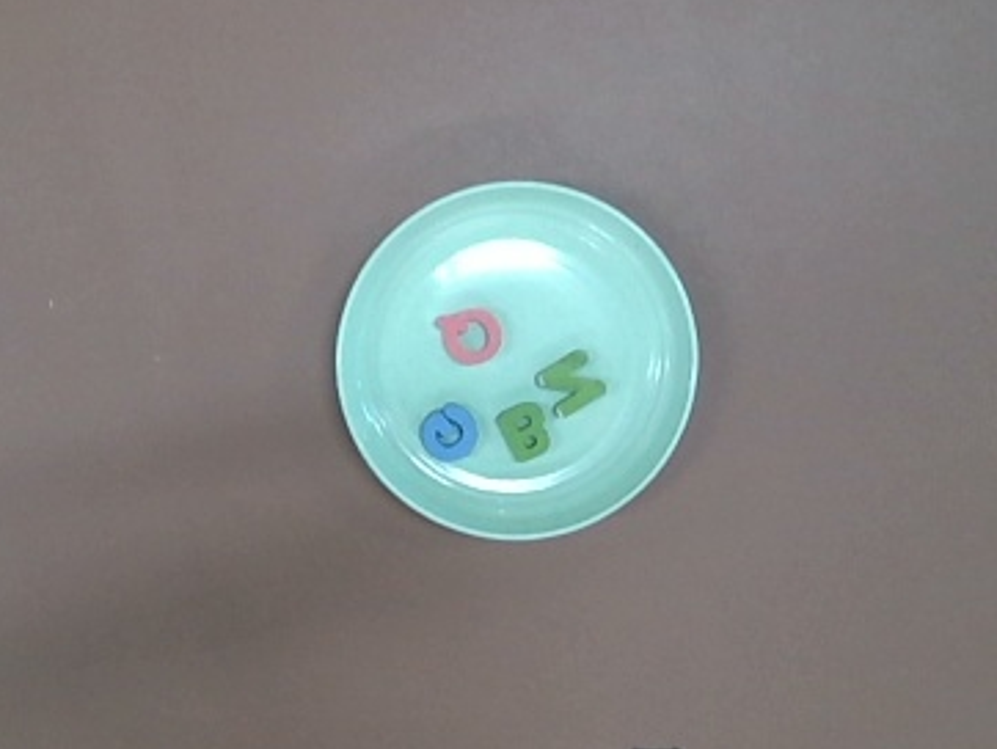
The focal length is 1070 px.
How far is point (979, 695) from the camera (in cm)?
61.6
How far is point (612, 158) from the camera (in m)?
0.59
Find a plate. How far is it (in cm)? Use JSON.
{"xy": [519, 337], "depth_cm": 60.5}
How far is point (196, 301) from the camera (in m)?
0.61
